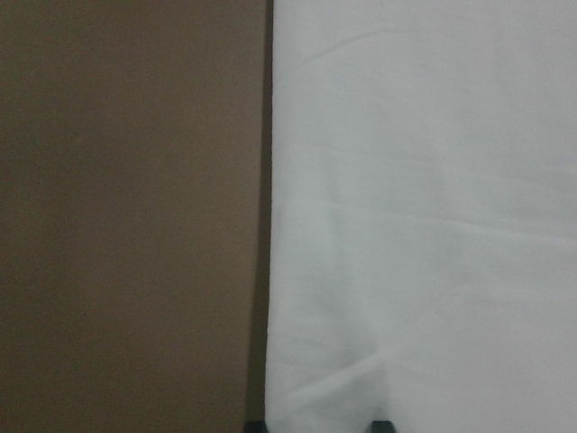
Farther one, the spot at pixel [385, 389] or the spot at pixel [264, 176]?

The spot at pixel [264, 176].

